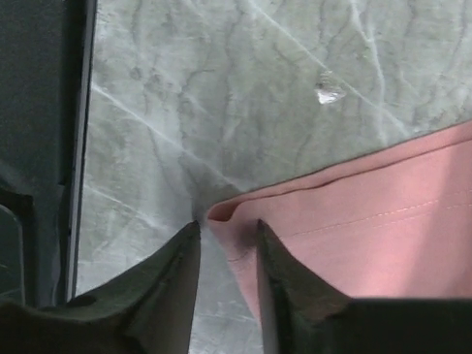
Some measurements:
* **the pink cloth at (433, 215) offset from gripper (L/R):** 3 in right
